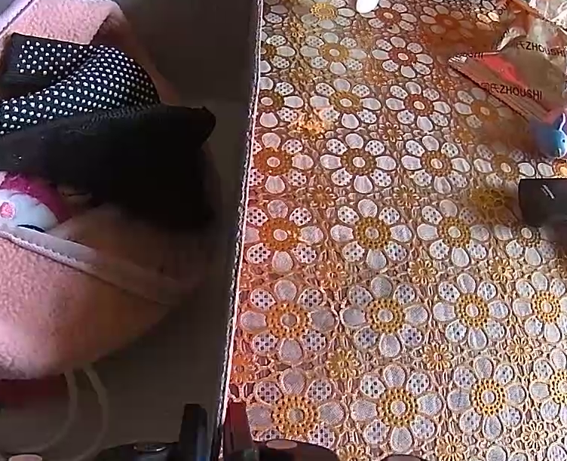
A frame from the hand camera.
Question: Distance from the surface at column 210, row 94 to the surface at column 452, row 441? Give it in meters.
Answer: Straight line: 0.215 meters.

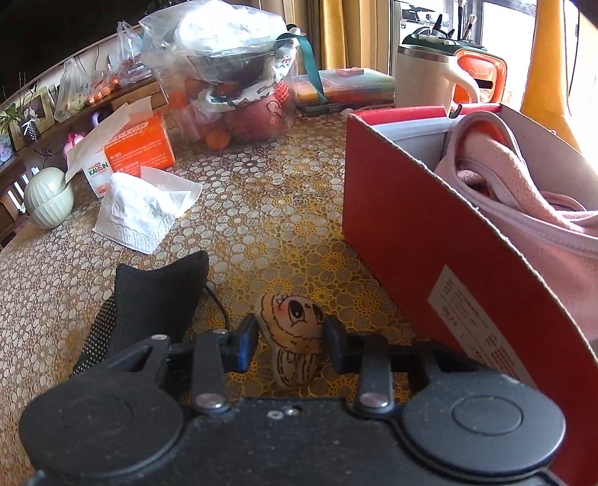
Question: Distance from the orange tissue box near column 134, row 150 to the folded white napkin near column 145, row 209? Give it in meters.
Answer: Straight line: 0.100 meters.

